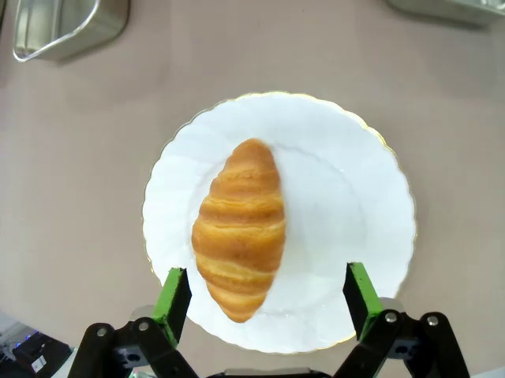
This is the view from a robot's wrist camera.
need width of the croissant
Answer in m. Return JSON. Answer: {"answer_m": 0.065}
